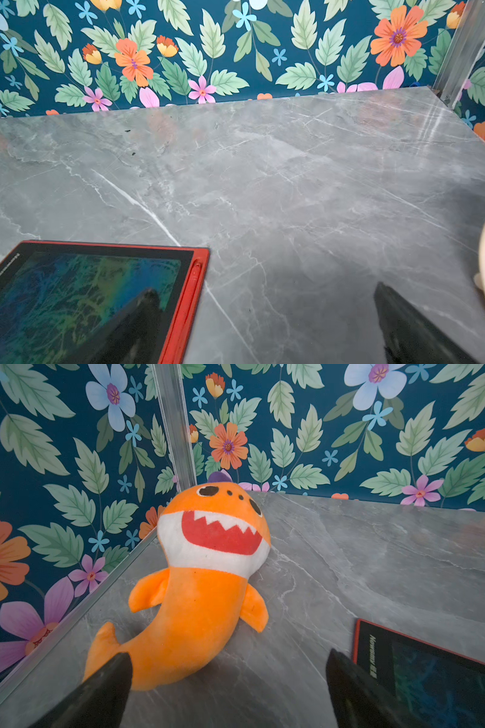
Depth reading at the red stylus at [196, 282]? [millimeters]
203 mm
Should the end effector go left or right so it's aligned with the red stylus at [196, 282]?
Left
